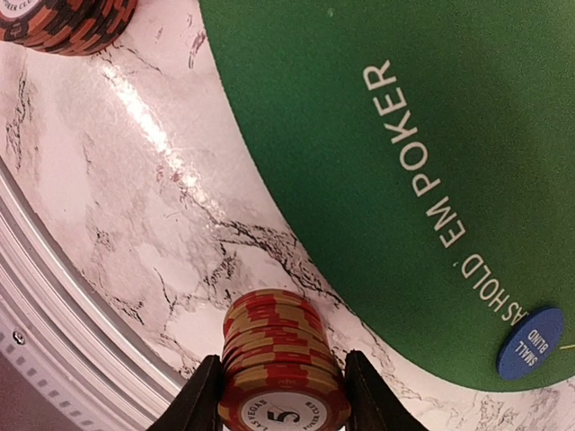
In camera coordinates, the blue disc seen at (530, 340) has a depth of 11.6 cm.
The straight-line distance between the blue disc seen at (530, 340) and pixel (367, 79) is 15.3 cm.
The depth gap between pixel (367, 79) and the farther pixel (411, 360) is 3.3 cm.
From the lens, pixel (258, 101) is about 9.2 cm away.
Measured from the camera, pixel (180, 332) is 12.2 cm away.
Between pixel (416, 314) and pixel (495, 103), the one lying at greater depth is pixel (416, 314).
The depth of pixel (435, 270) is 10.8 cm.
